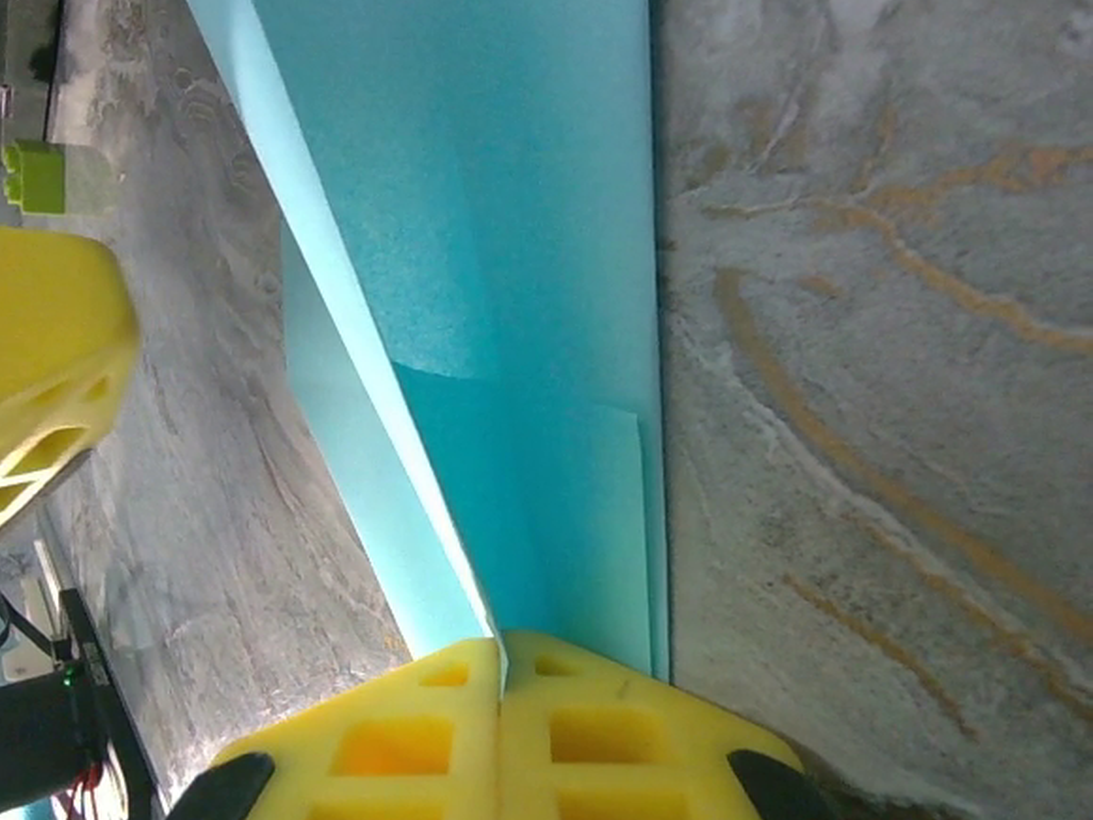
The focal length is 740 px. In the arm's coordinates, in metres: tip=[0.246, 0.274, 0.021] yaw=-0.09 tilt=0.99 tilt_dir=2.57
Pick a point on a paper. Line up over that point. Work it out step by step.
Paper: pixel (509, 223)
Where the gripper would land: (546, 656)
Error right in the image ≈ 0.006 m (as if seen from straight overhead; perspective puts the point's pixel left of the landing spot)
Error up in the image ≈ 0.055 m
Image right, in the arm's axes = (cos(yaw), sin(yaw)) = (cos(-0.09), sin(-0.09)) = (0.996, -0.090)
Image up, in the arm's axes = (-sin(yaw), cos(yaw)) = (0.090, 0.996)
Move = error right × image right + error up × image up = 0.006 × (0.996, -0.090) + 0.055 × (0.090, 0.996) = (0.011, 0.054) m
Target = tip + move = (0.246, 0.274) + (0.011, 0.054) = (0.257, 0.328) m
Distance to move = √(0.011² + 0.054²) = 0.055 m
Lined up before the move (within 0.02 m)? 0.055 ≥ 0.02, so no
